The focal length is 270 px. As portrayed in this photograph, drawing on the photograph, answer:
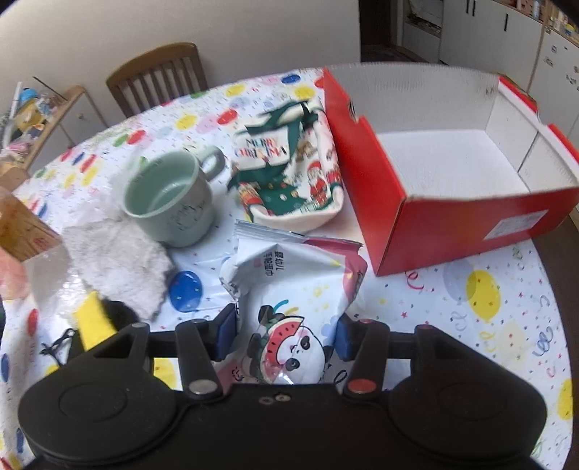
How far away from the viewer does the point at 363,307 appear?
22.1 centimetres

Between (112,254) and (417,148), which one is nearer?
(112,254)

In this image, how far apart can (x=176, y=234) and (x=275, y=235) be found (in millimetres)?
157

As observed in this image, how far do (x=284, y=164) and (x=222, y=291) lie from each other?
0.144m

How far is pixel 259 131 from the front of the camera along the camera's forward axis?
311mm

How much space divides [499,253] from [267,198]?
0.265 metres

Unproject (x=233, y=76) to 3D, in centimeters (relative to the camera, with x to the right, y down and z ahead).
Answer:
(-22.6, -76.8, 102.7)

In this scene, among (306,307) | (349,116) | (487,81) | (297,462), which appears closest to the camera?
(297,462)

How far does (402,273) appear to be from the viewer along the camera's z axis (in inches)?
9.11

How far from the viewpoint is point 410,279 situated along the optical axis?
22.7 centimetres

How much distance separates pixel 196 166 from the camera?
0.236 meters

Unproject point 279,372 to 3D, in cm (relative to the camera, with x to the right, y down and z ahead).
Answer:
(-0.2, 5.7, 11.3)

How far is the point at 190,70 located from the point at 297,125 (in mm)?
956

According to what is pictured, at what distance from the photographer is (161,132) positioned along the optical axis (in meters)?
0.422

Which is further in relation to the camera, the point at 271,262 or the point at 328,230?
the point at 328,230

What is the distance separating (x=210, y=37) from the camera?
84.0 cm

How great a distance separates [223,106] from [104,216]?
28.1cm

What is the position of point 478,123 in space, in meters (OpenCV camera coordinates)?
(0.305, -0.195, 0.309)

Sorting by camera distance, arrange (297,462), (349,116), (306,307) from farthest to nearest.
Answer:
(349,116) → (306,307) → (297,462)

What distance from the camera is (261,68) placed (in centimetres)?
102.3

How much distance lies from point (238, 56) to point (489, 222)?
3.871 ft

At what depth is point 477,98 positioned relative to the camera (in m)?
0.271

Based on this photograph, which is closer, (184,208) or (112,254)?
(184,208)
